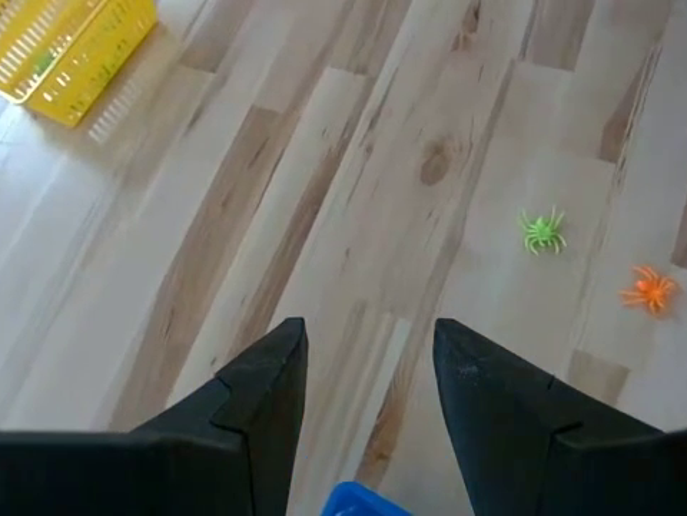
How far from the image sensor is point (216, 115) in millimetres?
367

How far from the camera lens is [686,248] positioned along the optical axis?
11.16 inches

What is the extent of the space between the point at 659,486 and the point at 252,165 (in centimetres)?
33.2

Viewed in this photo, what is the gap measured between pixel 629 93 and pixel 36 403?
0.463 meters

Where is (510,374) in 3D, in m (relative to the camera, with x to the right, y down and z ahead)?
(0.027, 0.019, 0.076)

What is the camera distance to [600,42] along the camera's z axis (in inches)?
13.20

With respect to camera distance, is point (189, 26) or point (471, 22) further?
point (189, 26)

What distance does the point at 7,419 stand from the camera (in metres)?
0.316

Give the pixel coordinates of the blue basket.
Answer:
(365, 503)

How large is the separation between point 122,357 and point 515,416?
1.016 feet

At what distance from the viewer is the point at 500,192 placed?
0.312m

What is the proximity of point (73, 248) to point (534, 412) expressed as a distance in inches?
14.54

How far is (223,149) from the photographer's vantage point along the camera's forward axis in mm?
356

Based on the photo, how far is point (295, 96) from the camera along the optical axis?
1.184 feet

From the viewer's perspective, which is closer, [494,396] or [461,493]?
[494,396]

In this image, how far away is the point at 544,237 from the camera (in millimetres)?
298

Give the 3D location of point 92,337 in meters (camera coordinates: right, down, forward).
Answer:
(-0.179, 0.057, 0.325)

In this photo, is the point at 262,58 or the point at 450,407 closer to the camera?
the point at 450,407
